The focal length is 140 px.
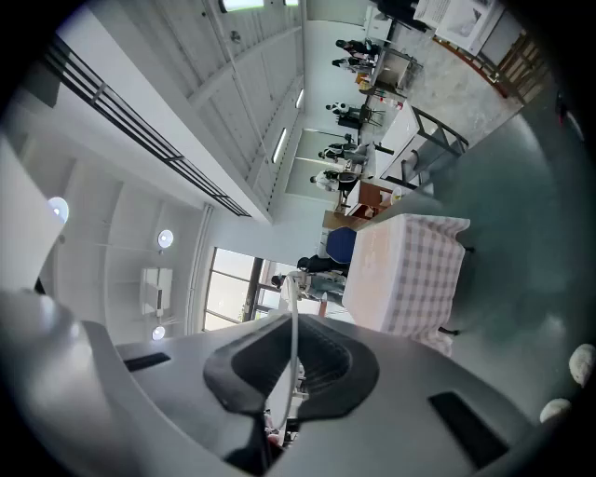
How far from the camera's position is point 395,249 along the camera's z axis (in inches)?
21.04

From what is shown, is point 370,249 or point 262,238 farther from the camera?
point 262,238

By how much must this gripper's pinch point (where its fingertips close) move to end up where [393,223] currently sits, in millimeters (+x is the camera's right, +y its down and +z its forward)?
(460, -145, 481)

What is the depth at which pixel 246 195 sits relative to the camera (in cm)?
242.3

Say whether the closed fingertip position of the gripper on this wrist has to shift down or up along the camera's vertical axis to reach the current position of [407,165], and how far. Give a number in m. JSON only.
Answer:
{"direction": "up", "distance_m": 0.880}

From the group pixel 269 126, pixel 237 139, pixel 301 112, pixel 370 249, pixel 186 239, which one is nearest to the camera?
pixel 370 249

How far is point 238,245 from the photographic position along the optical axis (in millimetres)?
4459

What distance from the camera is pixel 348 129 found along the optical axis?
481.7cm

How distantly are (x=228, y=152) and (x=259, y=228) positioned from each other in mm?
2760

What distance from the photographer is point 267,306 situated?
440.5cm

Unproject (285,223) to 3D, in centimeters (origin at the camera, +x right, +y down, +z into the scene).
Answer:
(-39.5, -62.4, 447.2)

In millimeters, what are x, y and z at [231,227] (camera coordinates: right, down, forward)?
(-2253, -503, 4507)

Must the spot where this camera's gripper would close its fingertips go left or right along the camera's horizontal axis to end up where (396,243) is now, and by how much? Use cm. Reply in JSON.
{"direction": "right", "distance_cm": 43.2}

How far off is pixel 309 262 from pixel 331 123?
6.20 metres

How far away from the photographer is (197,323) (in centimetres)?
405.7

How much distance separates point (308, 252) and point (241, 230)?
233.0 cm

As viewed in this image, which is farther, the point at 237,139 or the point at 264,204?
the point at 264,204

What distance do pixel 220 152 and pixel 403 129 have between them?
194.8cm

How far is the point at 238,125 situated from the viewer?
1871 mm

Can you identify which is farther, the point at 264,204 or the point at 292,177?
the point at 292,177

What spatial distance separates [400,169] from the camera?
1.31m

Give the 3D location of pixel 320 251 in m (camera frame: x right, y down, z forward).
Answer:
(0.650, 0.241, 3.916)

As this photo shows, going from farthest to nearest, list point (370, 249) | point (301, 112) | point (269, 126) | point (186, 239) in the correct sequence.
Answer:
point (301, 112)
point (186, 239)
point (269, 126)
point (370, 249)

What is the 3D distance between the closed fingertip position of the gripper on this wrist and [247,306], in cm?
494.6

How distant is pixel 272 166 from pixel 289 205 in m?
1.34

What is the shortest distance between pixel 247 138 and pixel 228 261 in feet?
12.75

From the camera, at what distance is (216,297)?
450.7 centimetres
